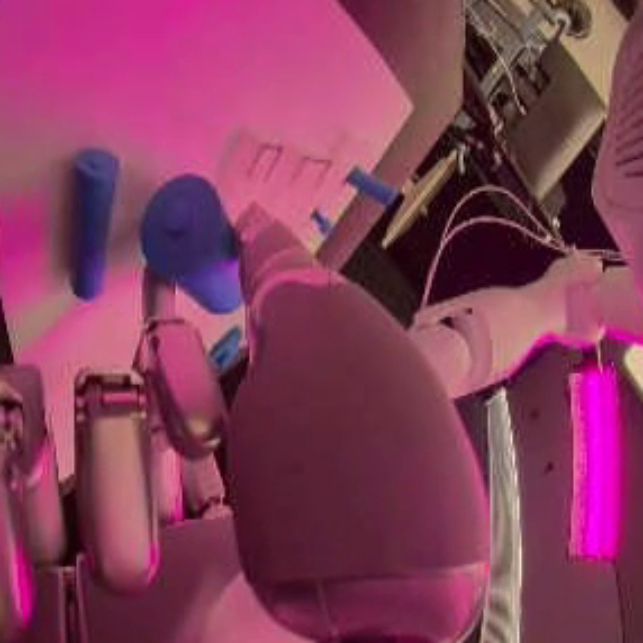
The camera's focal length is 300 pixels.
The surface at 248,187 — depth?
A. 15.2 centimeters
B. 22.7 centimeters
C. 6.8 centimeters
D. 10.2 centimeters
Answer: A. 15.2 centimeters
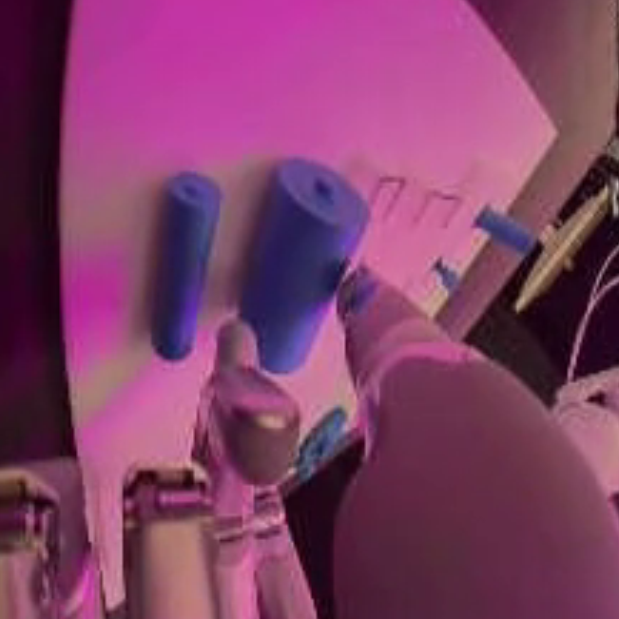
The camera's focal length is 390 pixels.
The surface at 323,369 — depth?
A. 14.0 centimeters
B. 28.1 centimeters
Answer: B. 28.1 centimeters
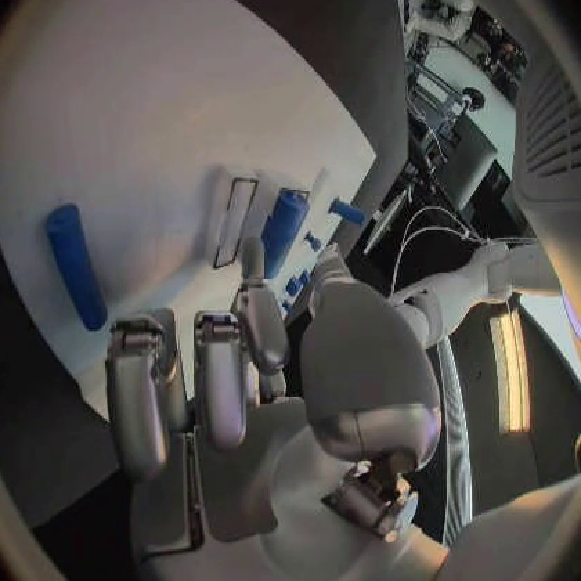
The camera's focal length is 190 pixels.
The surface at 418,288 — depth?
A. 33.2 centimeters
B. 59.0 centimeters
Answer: A. 33.2 centimeters
